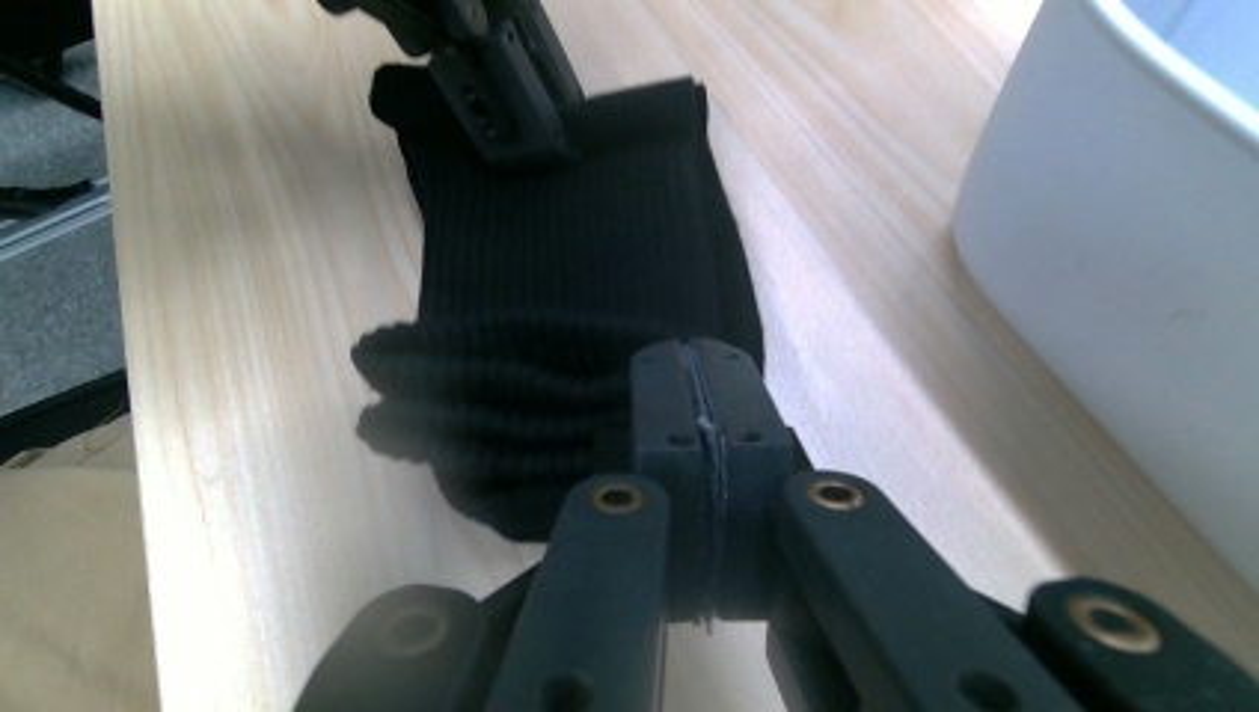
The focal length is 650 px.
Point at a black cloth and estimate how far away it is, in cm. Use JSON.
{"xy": [589, 265], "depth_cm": 16.3}
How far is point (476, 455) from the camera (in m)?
0.136
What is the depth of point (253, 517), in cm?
15.8
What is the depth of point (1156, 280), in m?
0.111
